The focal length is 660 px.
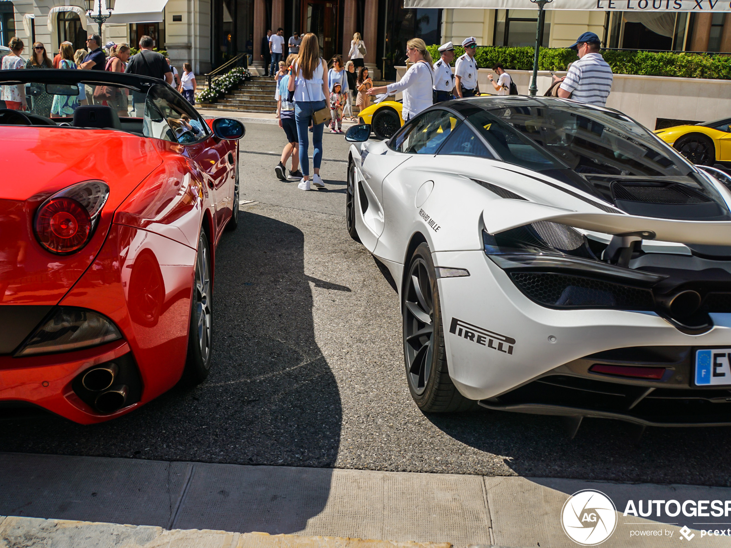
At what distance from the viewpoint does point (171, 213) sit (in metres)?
2.50

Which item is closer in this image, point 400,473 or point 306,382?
point 400,473

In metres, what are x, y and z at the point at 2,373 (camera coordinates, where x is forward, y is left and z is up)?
(1.97, 1.08, -0.30)

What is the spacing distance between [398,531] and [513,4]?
1746 cm

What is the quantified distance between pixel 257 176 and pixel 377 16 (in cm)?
1762

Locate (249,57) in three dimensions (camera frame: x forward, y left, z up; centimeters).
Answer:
(2663, 464, 869)

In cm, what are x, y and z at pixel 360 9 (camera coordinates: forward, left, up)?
(2466, 18, 982)

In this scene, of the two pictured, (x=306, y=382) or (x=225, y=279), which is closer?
(x=306, y=382)

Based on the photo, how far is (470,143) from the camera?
346cm

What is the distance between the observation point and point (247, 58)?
25.6 m

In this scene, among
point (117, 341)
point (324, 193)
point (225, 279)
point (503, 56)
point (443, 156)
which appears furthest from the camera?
point (503, 56)

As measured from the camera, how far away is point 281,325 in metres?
3.75

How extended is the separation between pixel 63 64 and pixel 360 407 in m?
11.6

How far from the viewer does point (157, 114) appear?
3.80 meters

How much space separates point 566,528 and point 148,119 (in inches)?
118

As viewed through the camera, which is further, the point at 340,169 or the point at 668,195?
the point at 340,169

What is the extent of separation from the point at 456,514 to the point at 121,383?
119cm

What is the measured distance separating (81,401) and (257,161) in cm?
836

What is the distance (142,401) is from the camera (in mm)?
2330

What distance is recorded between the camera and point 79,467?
7.65ft

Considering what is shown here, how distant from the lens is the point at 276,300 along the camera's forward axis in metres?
4.16

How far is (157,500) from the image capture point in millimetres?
2187

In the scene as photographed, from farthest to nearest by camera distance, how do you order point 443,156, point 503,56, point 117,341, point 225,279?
point 503,56 > point 225,279 > point 443,156 > point 117,341
